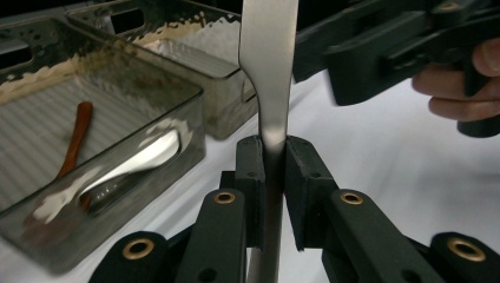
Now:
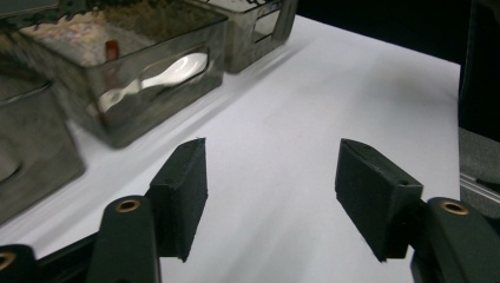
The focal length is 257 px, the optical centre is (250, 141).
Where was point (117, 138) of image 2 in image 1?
[53, 264]
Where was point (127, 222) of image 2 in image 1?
on the gripper
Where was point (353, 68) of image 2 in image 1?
[367, 121]
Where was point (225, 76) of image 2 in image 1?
[211, 143]
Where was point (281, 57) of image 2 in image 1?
hidden
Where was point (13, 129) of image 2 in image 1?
out of view
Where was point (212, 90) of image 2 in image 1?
[194, 166]
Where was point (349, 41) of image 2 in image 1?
hidden
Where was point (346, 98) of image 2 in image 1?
[357, 169]
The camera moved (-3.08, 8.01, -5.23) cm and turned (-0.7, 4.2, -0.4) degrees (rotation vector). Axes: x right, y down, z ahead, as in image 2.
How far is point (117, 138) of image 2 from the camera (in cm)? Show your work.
Match in image 1: (53, 264)
Lens distortion: small
With the camera's turn undone = (53, 264) rotated by (0.7, -4.2, 0.4) degrees = (22, 266)
Shift in y = 266 - 138 = 128 px
Pixels from centre = 266 - 141 = 125 px
Depth = (focal length * move down - pixels from centre * move ahead) / shift = (257 * 8.01 - 125 * (-5.23)) / 128 = (2058.57 - (-653.75)) / 128 = 2712.32 / 128 = 21.2 cm
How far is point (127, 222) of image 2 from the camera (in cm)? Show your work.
Match in image 1: it moves with the camera, so can't triangulate
Depth: about 6.0 cm
